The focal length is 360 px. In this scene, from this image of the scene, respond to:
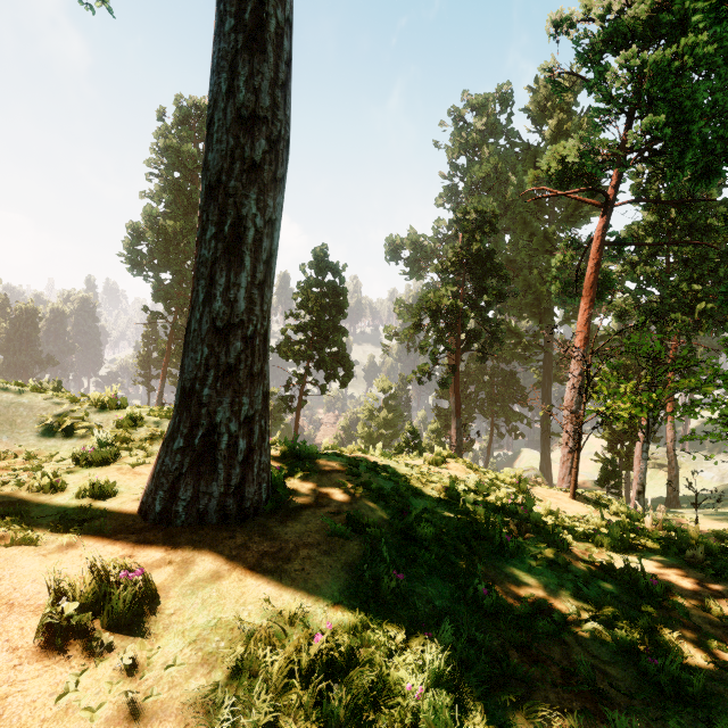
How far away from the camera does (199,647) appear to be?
9.07 ft

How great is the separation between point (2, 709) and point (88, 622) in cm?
58

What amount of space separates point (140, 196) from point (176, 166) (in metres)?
5.39

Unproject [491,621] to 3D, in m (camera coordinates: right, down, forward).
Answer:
(1.39, 2.80, 3.96)

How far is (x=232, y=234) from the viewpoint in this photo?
4.32 metres

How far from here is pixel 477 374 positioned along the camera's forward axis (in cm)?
5922

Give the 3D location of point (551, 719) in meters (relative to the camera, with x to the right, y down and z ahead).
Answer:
(1.49, 2.83, 2.89)

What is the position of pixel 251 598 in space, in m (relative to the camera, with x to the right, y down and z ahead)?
(-1.01, 2.11, 3.27)

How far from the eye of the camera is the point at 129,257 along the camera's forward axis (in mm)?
39875

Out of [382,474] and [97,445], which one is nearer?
[97,445]

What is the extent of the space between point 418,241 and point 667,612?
51.2 meters

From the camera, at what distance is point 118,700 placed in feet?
7.66

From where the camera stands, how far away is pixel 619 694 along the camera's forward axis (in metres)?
3.27

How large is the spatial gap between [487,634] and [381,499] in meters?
2.33

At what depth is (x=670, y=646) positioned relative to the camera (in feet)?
12.8

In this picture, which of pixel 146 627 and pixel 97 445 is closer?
pixel 146 627

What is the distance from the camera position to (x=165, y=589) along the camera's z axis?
3221mm

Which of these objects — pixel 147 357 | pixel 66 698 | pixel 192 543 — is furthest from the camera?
pixel 147 357

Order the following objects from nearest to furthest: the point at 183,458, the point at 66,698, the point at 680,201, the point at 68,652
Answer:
the point at 66,698, the point at 68,652, the point at 183,458, the point at 680,201

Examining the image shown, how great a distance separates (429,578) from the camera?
432 cm

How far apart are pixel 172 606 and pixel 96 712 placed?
83 centimetres

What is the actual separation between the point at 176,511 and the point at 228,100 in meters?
4.82

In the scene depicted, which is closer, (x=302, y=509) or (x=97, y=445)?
(x=302, y=509)
